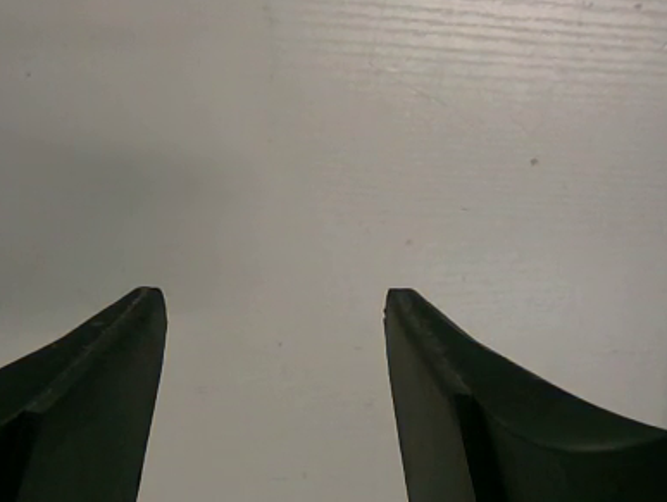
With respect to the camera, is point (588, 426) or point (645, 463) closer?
point (645, 463)

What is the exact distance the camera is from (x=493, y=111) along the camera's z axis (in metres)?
0.24

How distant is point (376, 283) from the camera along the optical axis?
25.3 centimetres

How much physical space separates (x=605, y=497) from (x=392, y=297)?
0.09 metres

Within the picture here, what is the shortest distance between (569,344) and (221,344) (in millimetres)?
141

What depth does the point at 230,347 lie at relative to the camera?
25.2 cm

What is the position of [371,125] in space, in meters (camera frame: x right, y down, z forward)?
(0.013, -0.044, 0.232)

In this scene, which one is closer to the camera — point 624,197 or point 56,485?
point 56,485

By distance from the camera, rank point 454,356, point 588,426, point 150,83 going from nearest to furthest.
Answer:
point 588,426 → point 454,356 → point 150,83

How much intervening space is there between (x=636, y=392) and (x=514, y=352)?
6.0 centimetres

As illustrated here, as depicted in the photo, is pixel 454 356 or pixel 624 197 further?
pixel 624 197

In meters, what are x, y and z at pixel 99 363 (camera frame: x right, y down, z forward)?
(-0.036, 0.017, 0.101)

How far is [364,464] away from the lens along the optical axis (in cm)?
28.2

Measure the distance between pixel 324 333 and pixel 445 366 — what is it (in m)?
0.16

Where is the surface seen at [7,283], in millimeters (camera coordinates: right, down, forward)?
(-115, 11, 229)

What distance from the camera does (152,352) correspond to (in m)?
0.14

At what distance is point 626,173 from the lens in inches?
10.13

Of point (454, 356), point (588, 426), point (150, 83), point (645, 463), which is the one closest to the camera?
point (645, 463)

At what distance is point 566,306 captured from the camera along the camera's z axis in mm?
273

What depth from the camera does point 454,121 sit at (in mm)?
238

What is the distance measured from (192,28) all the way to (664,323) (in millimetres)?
219

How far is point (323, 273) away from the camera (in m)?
0.25

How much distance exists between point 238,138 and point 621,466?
19.5cm
